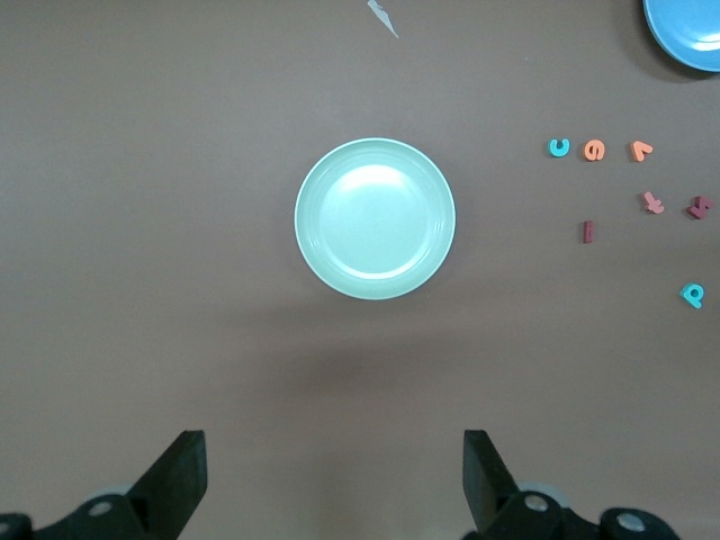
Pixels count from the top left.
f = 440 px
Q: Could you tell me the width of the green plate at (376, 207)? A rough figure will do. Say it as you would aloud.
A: Twenty centimetres
